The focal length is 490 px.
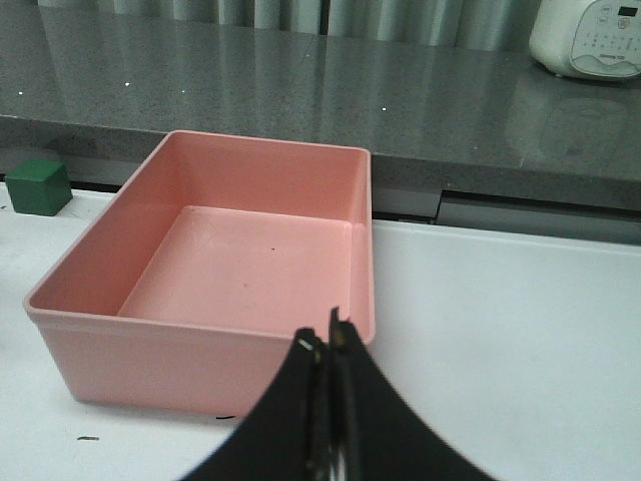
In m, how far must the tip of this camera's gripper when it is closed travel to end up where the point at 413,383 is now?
0.34

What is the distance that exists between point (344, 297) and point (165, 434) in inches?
8.43

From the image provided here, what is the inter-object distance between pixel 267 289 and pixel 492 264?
26.7 centimetres

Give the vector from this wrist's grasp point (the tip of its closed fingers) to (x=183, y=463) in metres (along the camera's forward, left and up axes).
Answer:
(0.238, 0.098, -0.135)

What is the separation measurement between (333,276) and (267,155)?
16.6 cm

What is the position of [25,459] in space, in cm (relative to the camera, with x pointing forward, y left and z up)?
(34.8, 20.5, -16.2)

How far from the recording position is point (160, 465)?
353mm

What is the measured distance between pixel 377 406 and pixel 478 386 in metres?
0.39

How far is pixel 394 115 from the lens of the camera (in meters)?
0.71

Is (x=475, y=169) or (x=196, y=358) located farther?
(x=475, y=169)

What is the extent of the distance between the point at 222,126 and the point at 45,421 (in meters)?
0.39

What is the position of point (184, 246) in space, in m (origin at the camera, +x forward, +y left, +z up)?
(0.562, 0.151, -0.019)

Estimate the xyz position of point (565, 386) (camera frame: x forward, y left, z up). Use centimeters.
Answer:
(43.7, -21.8, -13.8)

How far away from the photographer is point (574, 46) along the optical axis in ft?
2.92

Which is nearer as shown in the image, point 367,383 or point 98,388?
point 367,383

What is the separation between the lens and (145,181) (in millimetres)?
509

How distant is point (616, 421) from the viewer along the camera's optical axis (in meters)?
0.41

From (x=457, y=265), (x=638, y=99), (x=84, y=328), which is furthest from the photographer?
(x=638, y=99)

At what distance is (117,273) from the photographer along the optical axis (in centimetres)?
45.9

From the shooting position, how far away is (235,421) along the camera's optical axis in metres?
0.39

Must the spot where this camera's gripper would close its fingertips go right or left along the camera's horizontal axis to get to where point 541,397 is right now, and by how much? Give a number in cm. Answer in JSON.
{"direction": "right", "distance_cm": 18.9}

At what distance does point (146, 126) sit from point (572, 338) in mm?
530

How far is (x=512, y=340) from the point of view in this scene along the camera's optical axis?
0.48 m

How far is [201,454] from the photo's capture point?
36.1 centimetres

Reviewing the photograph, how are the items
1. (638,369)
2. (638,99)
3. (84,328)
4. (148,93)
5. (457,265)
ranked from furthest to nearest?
(638,99)
(148,93)
(457,265)
(638,369)
(84,328)

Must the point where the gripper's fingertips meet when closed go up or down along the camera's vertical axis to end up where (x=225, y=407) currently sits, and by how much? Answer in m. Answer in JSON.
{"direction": "down", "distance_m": 0.105}

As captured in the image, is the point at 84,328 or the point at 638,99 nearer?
the point at 84,328
